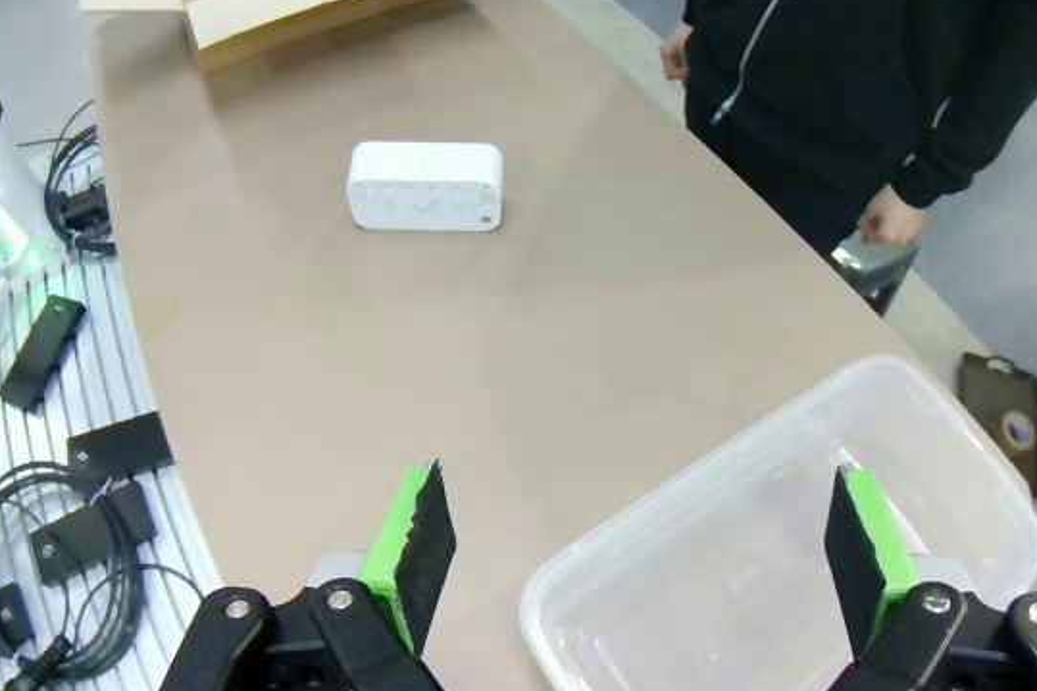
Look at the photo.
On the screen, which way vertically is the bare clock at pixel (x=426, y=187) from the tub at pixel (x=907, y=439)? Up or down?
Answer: up
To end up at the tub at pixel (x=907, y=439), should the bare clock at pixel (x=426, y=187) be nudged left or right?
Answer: right
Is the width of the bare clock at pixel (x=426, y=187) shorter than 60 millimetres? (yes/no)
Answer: no
